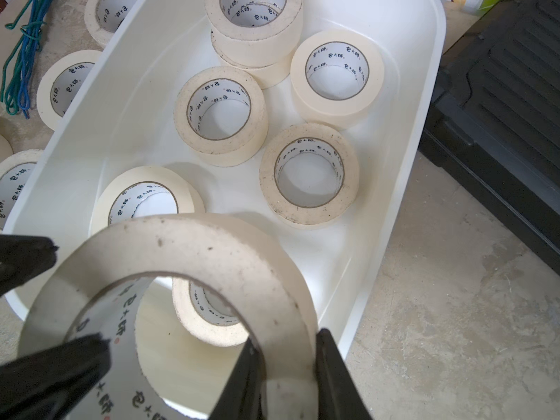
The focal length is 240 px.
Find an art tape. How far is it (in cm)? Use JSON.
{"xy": [63, 77], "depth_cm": 31.6}
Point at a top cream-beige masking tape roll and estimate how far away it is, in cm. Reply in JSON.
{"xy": [257, 29], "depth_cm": 26.9}
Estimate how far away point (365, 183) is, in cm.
29.8
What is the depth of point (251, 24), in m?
0.347
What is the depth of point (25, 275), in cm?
9.8
